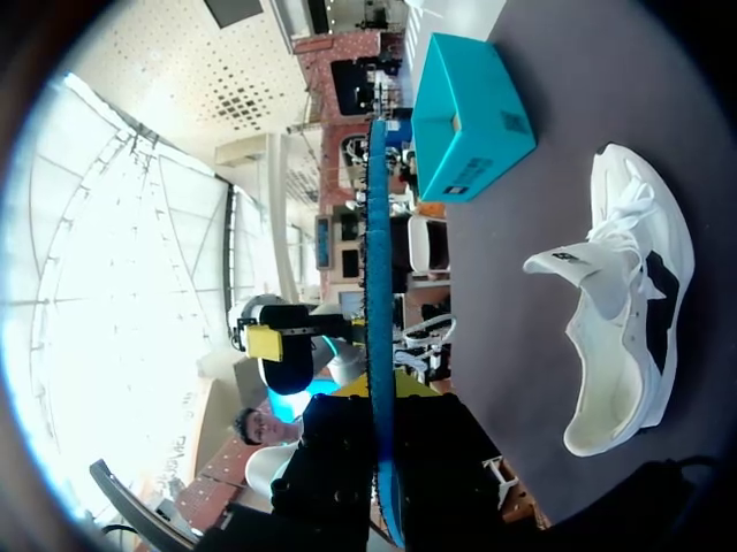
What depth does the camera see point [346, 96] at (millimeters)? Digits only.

5184

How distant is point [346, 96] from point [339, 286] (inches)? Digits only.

224.1

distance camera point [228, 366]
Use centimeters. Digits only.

593.0

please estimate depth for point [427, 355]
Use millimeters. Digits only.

3258

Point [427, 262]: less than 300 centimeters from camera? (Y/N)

Y.

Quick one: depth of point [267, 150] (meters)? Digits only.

5.805

